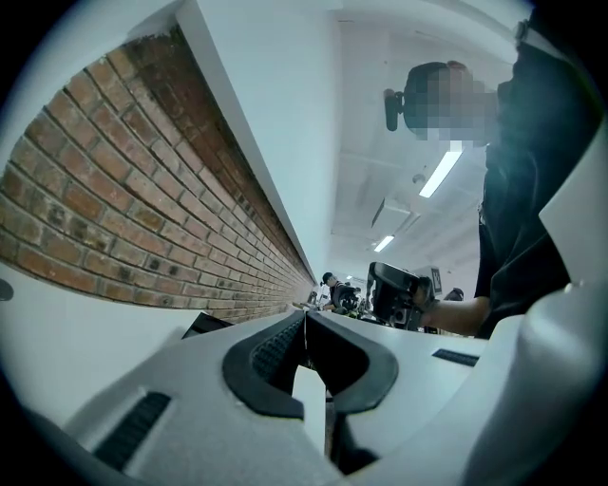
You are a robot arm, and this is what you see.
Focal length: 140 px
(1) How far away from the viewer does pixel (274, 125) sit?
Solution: Approximately 49.5 cm.
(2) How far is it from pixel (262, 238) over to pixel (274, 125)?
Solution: About 68.8 cm.
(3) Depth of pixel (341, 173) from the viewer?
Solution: About 255.2 cm.
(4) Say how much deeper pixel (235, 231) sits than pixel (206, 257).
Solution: Something like 14.3 cm.
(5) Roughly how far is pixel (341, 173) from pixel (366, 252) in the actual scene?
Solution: It comes to 341.4 cm.
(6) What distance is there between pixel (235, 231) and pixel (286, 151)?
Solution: I get 48.8 cm.
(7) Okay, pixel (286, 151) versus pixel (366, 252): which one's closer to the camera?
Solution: Should be pixel (286, 151).
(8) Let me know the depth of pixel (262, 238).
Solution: It's roughly 97.2 cm from the lens.
